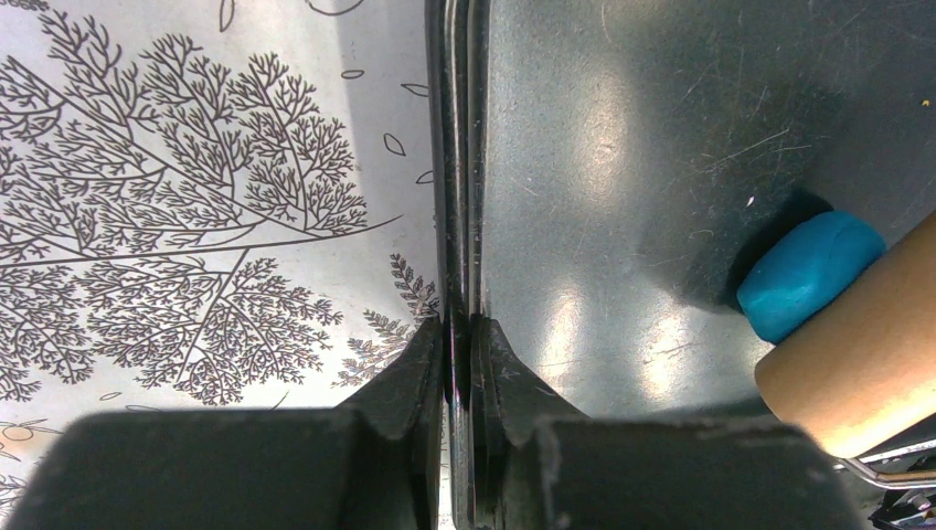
(1) What is the depth value of the rolling pin? Use a full sentence.
Solution: The picture puts the rolling pin at a depth of 13.9 cm.
(2) gripper to the rolling pin: go left or go right? Use a full sentence.
Solution: Relative to my fingers, the rolling pin is on my right.
